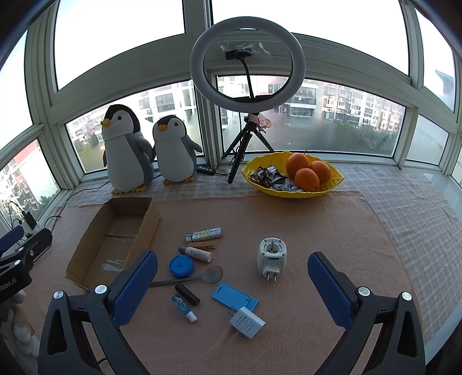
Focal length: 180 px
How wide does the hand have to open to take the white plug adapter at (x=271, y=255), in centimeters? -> Approx. 5.2 centimeters.
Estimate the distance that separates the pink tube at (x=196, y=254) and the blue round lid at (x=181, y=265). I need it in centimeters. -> Approx. 3.9 centimeters.
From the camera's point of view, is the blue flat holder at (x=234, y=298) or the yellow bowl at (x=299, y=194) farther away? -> The yellow bowl.
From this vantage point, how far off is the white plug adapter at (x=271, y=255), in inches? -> Approx. 11.3 inches.
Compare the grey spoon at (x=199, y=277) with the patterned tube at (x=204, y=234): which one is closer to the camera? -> The grey spoon.
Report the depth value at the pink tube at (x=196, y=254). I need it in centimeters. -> Approx. 33.5 centimeters.
